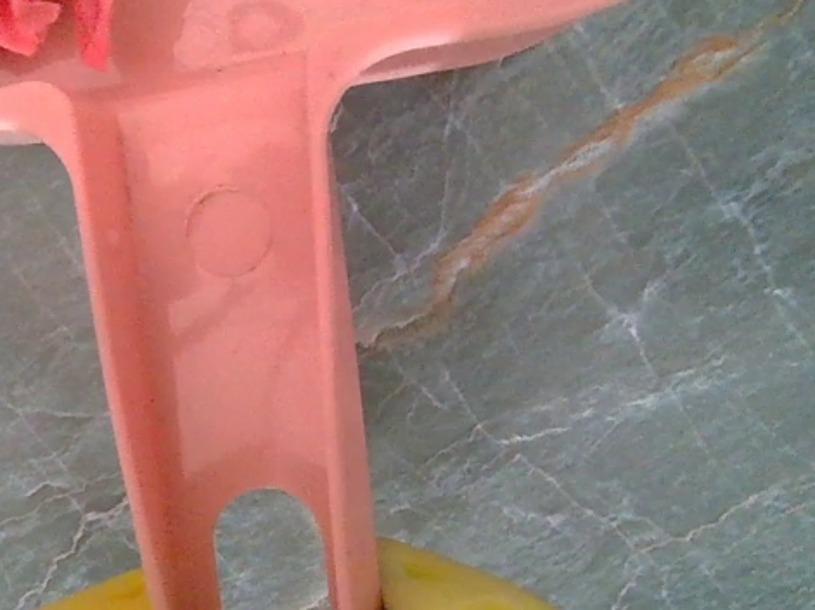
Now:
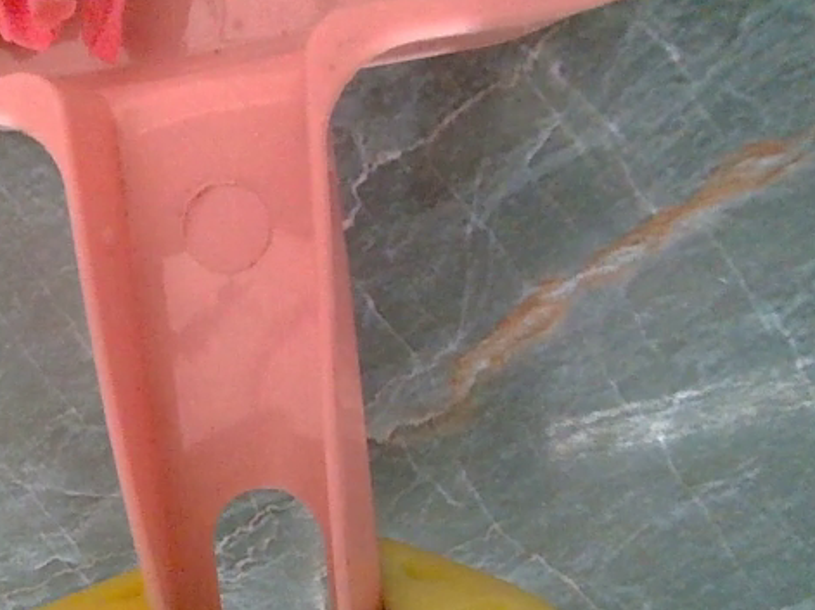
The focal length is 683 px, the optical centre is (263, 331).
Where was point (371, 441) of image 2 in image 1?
[358, 351]
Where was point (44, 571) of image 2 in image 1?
[34, 498]
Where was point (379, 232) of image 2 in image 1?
[362, 136]
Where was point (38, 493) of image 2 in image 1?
[29, 417]
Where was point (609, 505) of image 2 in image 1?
[587, 400]
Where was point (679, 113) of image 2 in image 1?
[639, 11]
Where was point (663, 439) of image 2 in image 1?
[635, 331]
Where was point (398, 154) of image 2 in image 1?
hidden
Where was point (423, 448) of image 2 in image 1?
[407, 350]
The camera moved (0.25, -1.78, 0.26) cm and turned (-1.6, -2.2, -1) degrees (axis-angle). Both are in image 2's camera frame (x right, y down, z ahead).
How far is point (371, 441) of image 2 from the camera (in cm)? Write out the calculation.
Match in image 1: (358, 351)
Lens distortion: small
With the camera's turn undone = (358, 351) rotated by (1.6, 2.2, 1) degrees = (385, 334)
Disparity in y = 334 - 441 = -107 px
Pixels from centre = 334 - 331 = 3 px
Depth = (focal length × move down - pixels from centre × move ahead) / disparity = (683 × (-1.78) - 3 × 0.26) / (-107) = (-1215.74 - 0.78) / (-107) = -1216.52 / (-107) = 11.4 cm
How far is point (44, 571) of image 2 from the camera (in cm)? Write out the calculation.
Match in image 1: (34, 498)
Lens distortion: small
With the camera's turn undone = (34, 498) rotated by (1.6, 2.2, 1) degrees = (62, 472)
Disparity in y = 472 - 571 = -99 px
Pixels from centre = 472 - 331 = 141 px
Depth = (focal length × move down - pixels from centre × move ahead) / disparity = (683 × (-1.78) - 141 × 0.26) / (-99) = (-1215.74 - 36.66) / (-99) = -1252.4 / (-99) = 12.7 cm
